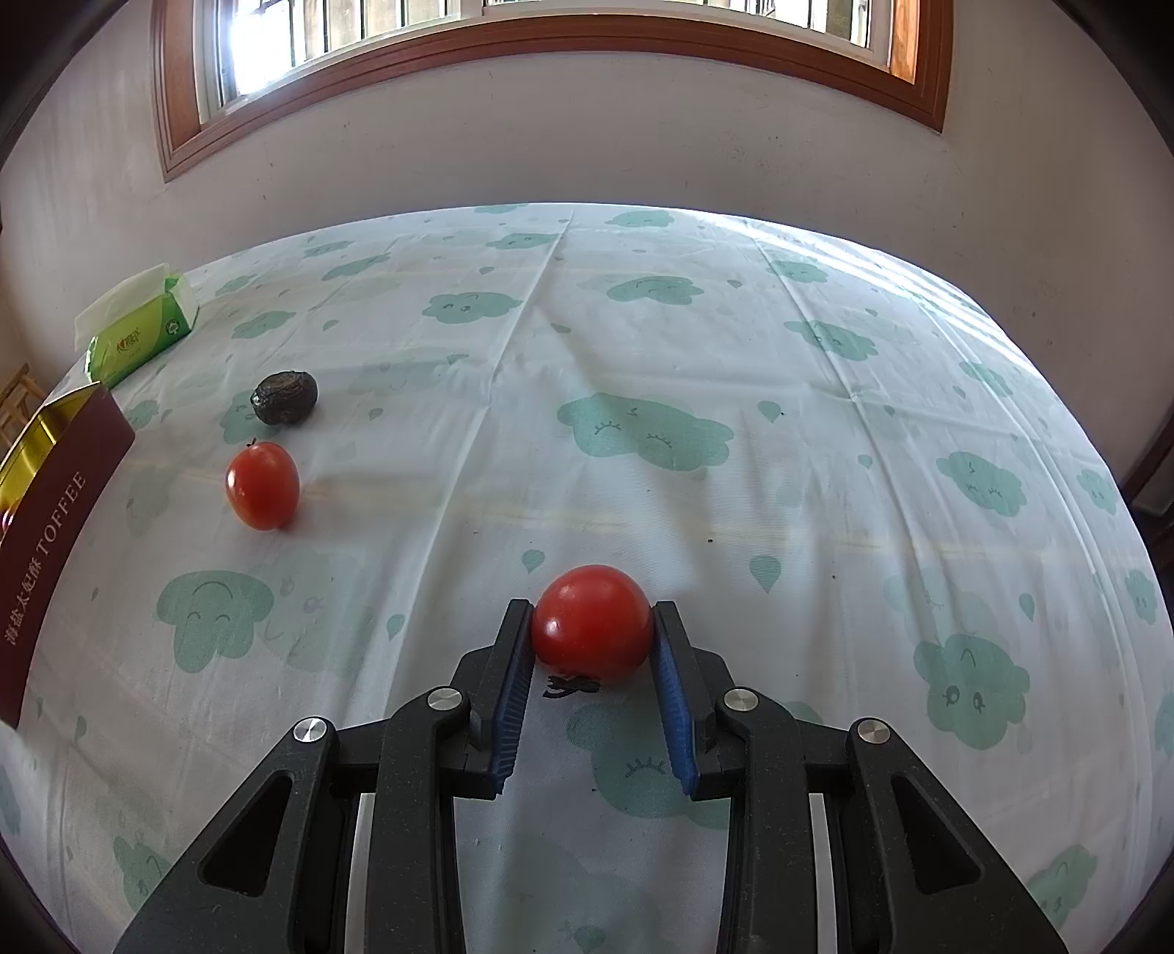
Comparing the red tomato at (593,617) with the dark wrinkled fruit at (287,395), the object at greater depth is the dark wrinkled fruit.
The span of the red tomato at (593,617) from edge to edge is 2.9 cm.
